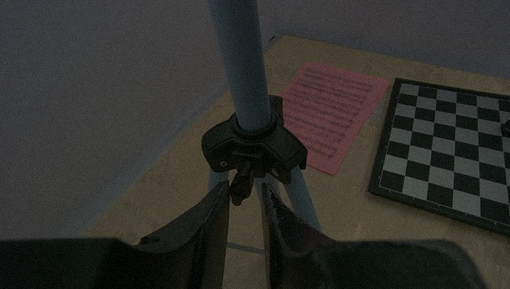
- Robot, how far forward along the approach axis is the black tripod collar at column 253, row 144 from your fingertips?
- 0.008 meters
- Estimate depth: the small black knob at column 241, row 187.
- 0.131 meters
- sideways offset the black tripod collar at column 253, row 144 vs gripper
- Right: 0.005 meters
